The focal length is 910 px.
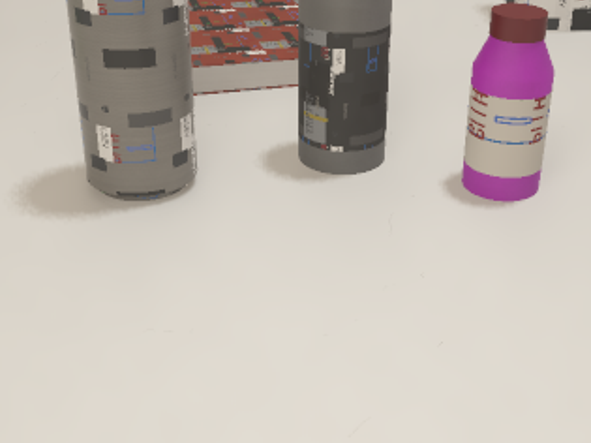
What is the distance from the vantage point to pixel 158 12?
0.45 metres

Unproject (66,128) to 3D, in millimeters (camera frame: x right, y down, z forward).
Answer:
(-145, -59, 588)

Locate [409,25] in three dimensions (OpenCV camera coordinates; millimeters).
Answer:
(100, -172, 787)

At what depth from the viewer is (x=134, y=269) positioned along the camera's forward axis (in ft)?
1.45

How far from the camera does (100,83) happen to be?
46.5 cm

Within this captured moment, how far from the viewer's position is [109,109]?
0.47m

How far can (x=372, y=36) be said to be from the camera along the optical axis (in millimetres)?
493

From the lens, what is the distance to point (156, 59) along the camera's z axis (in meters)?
0.46

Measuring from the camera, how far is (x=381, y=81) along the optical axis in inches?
20.19

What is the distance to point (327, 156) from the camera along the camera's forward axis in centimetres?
52.7

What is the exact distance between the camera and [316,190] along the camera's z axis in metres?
0.51

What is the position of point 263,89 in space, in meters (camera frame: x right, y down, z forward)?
(-0.023, -0.095, 0.649)
